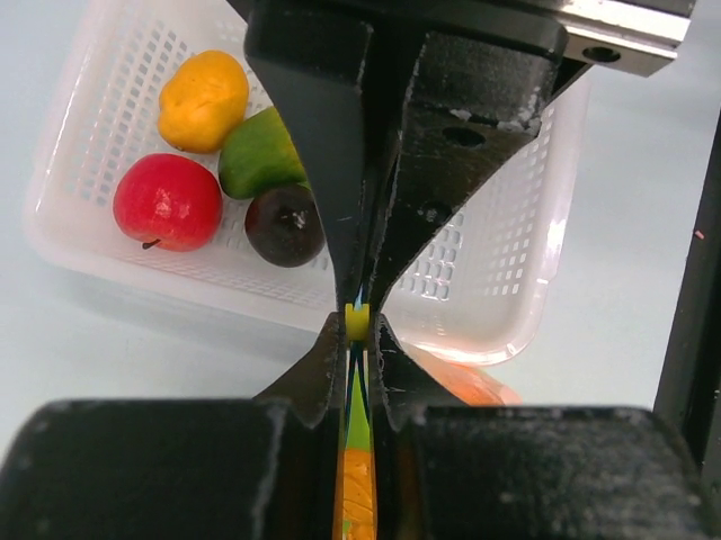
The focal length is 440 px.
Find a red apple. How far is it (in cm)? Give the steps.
Location: (167, 201)
Edge pixels: (157, 245), (181, 156)
Apparent span = √((181 - 157)² + (245 - 156)²) = 92 px
Actual span ≈ 7.0 cm
Depth = focal length × actual span / apparent span = 440 × 7.0 / 92 = 33.5 cm
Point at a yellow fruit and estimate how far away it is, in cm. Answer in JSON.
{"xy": [204, 100], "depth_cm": 33.5}
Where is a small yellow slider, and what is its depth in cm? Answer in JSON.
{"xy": [357, 321], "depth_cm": 13.7}
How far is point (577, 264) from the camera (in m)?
0.369
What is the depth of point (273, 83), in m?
0.084
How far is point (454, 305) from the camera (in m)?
0.337
